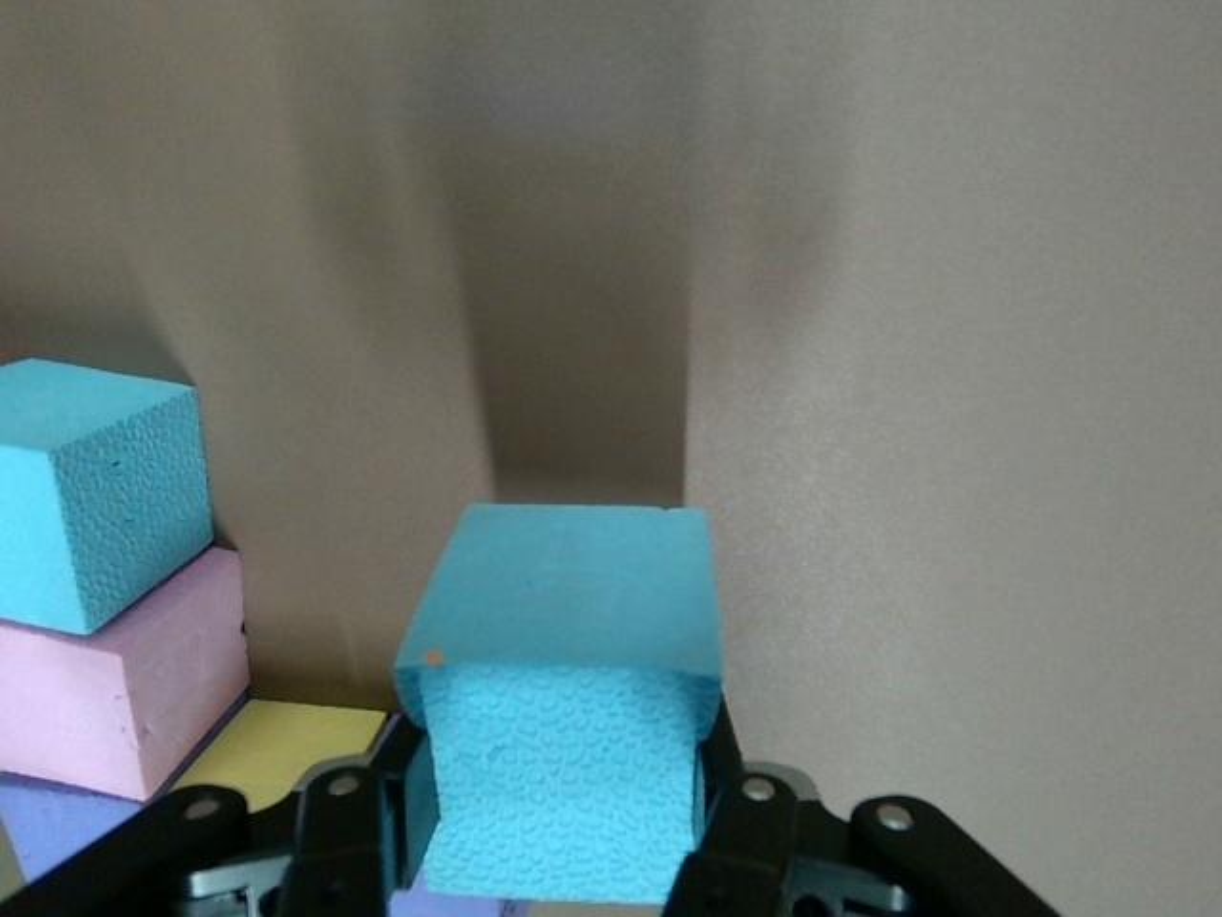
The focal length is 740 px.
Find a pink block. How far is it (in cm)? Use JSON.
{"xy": [104, 711], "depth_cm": 22.5}
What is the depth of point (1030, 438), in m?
0.211
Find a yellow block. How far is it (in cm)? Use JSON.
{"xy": [273, 740], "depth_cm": 27.3}
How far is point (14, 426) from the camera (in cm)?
20.1
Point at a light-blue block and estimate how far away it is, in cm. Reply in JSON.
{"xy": [104, 476], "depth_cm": 21.0}
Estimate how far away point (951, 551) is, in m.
0.228
